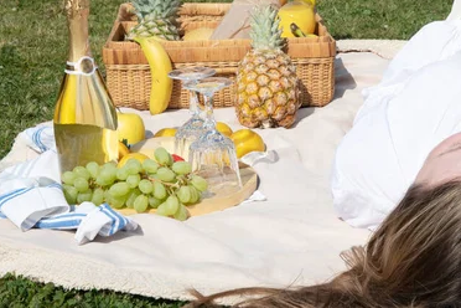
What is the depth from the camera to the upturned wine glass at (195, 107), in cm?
335.9
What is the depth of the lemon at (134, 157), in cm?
333.5
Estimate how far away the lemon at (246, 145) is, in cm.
367.8
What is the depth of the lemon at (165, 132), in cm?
377.1
